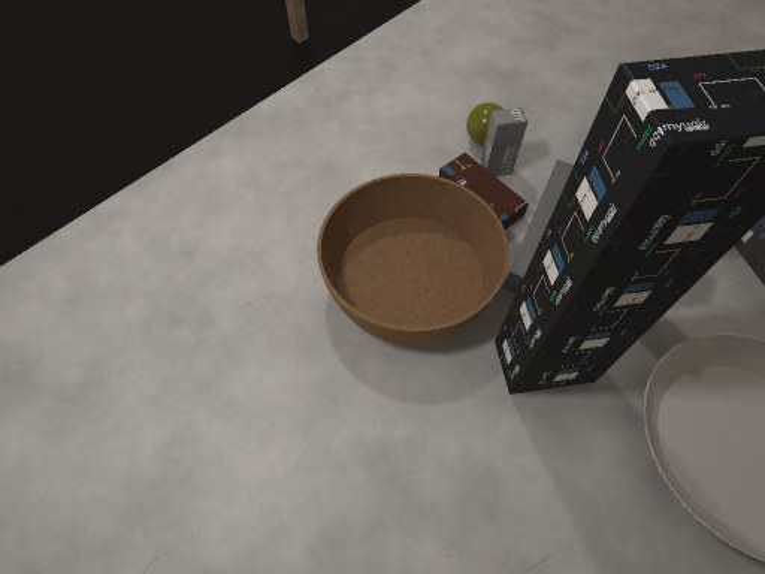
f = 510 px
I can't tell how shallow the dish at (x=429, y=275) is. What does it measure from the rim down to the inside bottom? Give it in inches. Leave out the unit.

1.7

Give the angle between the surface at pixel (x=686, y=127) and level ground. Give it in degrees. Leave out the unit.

0

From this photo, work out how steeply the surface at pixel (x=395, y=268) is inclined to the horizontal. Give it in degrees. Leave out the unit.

0

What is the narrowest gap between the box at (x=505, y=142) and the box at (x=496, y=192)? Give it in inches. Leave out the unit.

0.2

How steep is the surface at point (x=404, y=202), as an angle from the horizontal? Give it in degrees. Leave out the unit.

75

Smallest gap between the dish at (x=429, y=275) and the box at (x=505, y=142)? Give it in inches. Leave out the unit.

2.3

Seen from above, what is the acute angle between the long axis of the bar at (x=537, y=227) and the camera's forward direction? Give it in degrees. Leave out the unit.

26

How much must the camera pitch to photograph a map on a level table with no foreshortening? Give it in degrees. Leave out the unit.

31

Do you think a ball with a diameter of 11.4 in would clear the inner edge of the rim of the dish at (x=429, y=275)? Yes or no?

no

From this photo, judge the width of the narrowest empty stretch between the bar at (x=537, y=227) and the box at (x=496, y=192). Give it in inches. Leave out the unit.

0.3

